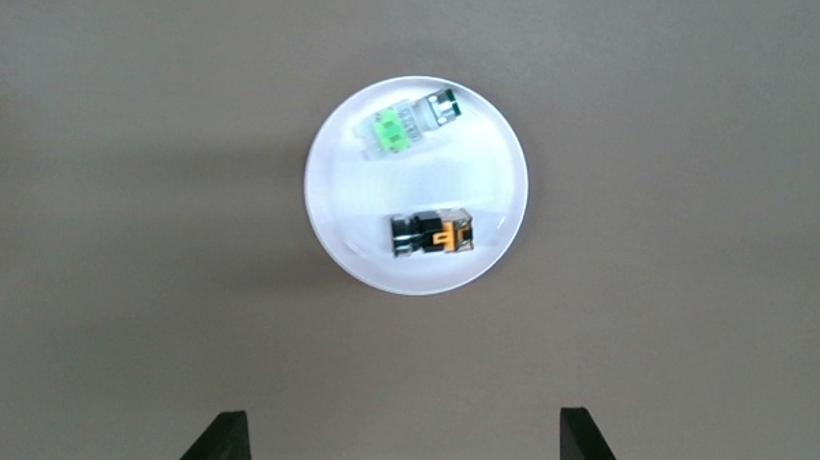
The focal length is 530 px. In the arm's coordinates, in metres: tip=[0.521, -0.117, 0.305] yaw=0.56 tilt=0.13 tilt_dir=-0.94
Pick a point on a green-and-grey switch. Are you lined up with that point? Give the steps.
Green-and-grey switch: pixel (406, 125)
Where the gripper would land: (419, 214)
Error right in the image ~ -0.008 m
Error up in the image ~ 0.074 m
Image right, in the arm's axes = (cos(yaw), sin(yaw)) = (cos(0.56), sin(0.56)) = (0.847, 0.531)
Image up, in the arm's axes = (-sin(yaw), cos(yaw)) = (-0.531, 0.847)
Move = error right * image right + error up * image up = -0.008 * (0.847, 0.531) + 0.074 * (-0.531, 0.847) = (-0.046, 0.058) m
Goal = tip + move = (0.521, -0.117) + (-0.046, 0.058) = (0.475, -0.059) m
Length of the move = sqrt((-0.046)**2 + 0.058**2) = 0.074 m
Lined up (within 0.02 m)? 0.074 >= 0.02, so no
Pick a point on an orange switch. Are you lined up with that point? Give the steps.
Orange switch: pixel (431, 233)
Where the gripper would land: (419, 214)
Error right in the image ~ 0.010 m
Error up in the image ~ -0.012 m
Image right, in the arm's axes = (cos(yaw), sin(yaw)) = (cos(0.56), sin(0.56)) = (0.847, 0.531)
Image up, in the arm's axes = (-sin(yaw), cos(yaw)) = (-0.531, 0.847)
Move = error right * image right + error up * image up = 0.010 * (0.847, 0.531) + (-0.012) * (-0.531, 0.847) = (0.015, -0.005) m
Goal = tip + move = (0.521, -0.117) + (0.015, -0.005) = (0.536, -0.122) m
Length of the move = sqrt(0.015**2 + (-0.005)**2) = 0.016 m
Lined up (within 0.02 m)? 0.016 < 0.02, so yes
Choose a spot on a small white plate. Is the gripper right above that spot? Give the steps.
Small white plate: pixel (341, 191)
Where the gripper would land: (419, 214)
Error right in the image ~ -0.066 m
Error up in the image ~ 0.017 m
Image right, in the arm's axes = (cos(yaw), sin(yaw)) = (cos(0.56), sin(0.56)) = (0.847, 0.531)
Image up, in the arm's axes = (-sin(yaw), cos(yaw)) = (-0.531, 0.847)
Move = error right * image right + error up * image up = -0.066 * (0.847, 0.531) + 0.017 * (-0.531, 0.847) = (-0.065, -0.021) m
Goal = tip + move = (0.521, -0.117) + (-0.065, -0.021) = (0.456, -0.138) m
Length of the move = sqrt((-0.065)**2 + (-0.021)**2) = 0.068 m
Lined up (within 0.02 m)? 0.068 >= 0.02, so no
